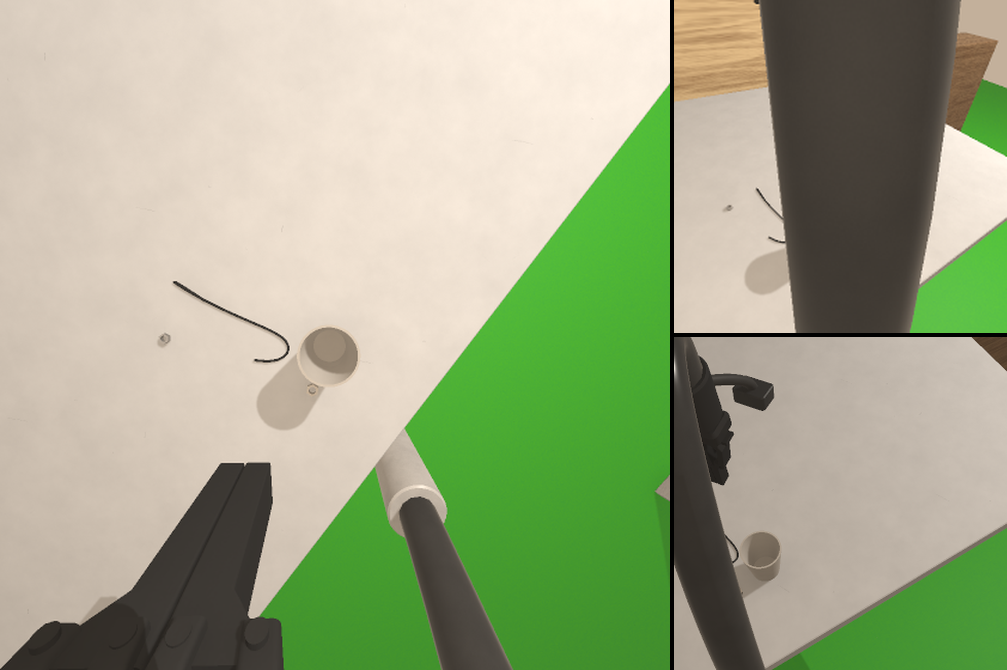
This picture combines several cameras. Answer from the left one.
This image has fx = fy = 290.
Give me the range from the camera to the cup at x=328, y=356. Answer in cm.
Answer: 41.5
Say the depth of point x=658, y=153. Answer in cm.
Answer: 126.7
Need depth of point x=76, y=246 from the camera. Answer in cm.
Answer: 39.8
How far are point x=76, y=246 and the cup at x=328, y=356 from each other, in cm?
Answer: 38.2
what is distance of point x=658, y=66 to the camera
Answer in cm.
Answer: 37.6
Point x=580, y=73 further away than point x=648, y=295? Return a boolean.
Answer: False
